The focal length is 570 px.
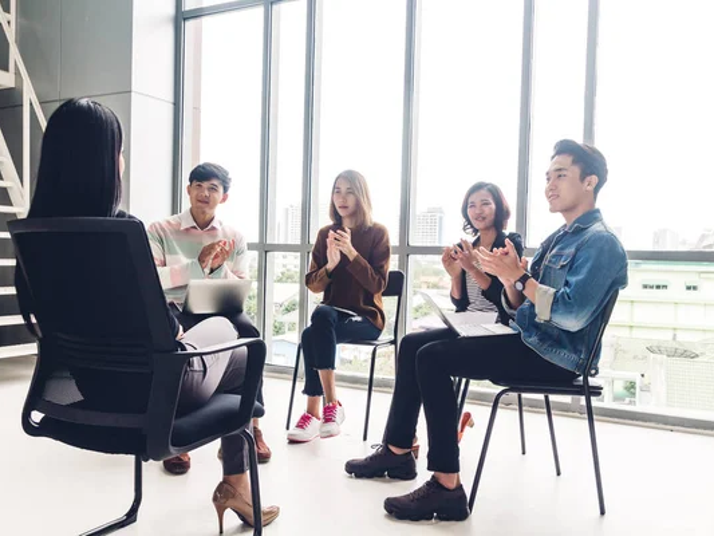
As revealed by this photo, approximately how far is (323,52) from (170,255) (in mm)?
2239

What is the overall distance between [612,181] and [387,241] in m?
1.40

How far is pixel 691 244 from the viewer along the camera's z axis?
309 cm

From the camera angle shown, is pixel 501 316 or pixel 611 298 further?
pixel 501 316

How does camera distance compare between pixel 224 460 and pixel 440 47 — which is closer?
pixel 224 460

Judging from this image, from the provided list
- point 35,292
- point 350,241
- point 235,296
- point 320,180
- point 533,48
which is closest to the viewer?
point 35,292

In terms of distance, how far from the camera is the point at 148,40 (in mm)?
4396

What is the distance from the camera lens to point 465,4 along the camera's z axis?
12.1 ft

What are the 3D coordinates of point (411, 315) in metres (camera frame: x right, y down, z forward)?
(0.36, 0.32, 3.81)

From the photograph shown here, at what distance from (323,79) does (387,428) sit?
9.24 feet

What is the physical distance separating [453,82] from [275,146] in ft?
4.66

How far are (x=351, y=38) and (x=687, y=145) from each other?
2277 mm

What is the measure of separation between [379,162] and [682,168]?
5.94ft

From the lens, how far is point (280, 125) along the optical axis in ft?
14.2

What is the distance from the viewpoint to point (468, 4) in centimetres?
366

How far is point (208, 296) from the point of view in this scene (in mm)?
2110

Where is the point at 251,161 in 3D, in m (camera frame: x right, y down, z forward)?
(-0.81, -0.82, 4.40)

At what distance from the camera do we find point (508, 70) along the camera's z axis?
3522 mm

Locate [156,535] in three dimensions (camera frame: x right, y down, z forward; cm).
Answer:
(-62, 82, 177)

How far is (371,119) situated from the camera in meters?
3.96

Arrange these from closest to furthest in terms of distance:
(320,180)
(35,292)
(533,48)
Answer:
(35,292) < (533,48) < (320,180)

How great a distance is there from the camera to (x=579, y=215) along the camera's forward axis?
202 centimetres

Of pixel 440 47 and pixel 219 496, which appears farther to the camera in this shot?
pixel 440 47
